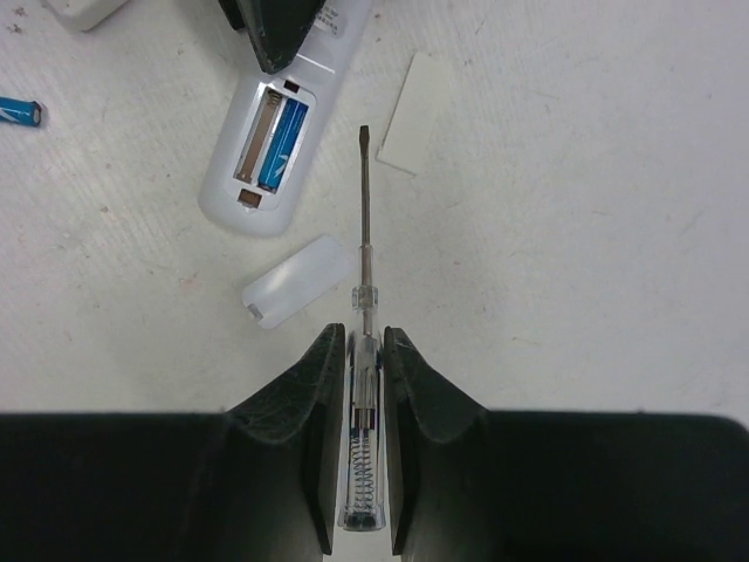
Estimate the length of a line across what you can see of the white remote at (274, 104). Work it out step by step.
Physical span ≈ 4.6 cm
Edges: (236, 90), (325, 124)
Apparent span = sqrt((325 - 236)^2 + (124 - 90)^2) = 95 px
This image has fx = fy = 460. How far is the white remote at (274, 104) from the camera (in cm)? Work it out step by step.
Distance = focal length * physical span / apparent span = 460 * 4.6 / 95 = 22.3 cm
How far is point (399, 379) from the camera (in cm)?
9.8
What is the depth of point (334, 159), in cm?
24.9
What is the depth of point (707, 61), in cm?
30.5
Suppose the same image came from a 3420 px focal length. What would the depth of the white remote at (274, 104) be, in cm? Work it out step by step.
Distance = focal length * physical span / apparent span = 3420 * 4.6 / 95 = 165.6 cm
